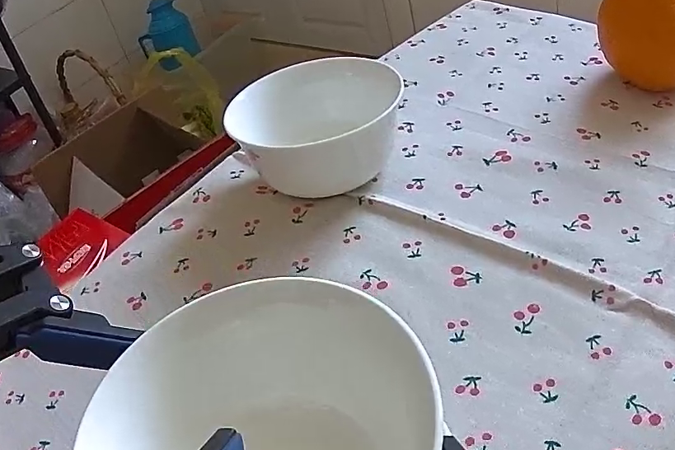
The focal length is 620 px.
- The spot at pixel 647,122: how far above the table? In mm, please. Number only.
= 0
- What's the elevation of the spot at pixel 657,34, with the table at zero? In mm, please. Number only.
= 51
